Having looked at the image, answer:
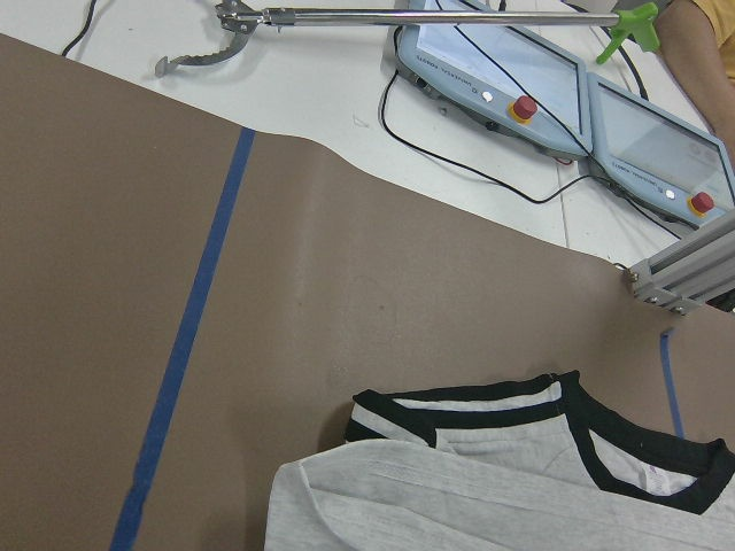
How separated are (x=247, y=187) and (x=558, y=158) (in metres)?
0.514

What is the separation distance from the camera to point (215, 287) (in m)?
0.332

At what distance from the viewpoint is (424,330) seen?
0.383 metres

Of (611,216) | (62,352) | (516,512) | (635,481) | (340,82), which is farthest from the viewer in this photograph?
(611,216)

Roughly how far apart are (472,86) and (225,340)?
507mm

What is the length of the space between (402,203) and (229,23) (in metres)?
0.310

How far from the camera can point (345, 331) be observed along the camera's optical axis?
356 mm

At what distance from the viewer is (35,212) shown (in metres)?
0.307

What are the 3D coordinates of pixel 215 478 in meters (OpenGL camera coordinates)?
(-0.081, -0.105, -0.282)

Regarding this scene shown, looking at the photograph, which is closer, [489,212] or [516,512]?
[516,512]

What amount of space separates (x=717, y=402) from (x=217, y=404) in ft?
1.444

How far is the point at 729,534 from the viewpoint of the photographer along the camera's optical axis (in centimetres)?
41.2

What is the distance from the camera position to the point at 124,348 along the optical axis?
0.961 feet

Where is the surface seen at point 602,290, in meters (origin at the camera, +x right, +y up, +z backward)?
(0.211, -0.011, -0.482)

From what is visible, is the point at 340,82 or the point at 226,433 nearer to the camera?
the point at 226,433

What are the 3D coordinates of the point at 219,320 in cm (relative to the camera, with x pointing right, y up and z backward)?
(-8.9, -2.5, -32.2)

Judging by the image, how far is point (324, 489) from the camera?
295 mm

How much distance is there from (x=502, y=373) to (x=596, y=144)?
19.09 inches

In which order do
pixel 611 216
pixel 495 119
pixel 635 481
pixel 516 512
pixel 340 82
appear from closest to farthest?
pixel 516 512 → pixel 635 481 → pixel 340 82 → pixel 495 119 → pixel 611 216

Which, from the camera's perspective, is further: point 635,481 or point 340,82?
point 340,82

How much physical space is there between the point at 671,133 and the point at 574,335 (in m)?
0.592

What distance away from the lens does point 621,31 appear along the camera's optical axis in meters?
0.863

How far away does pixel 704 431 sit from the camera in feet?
1.496
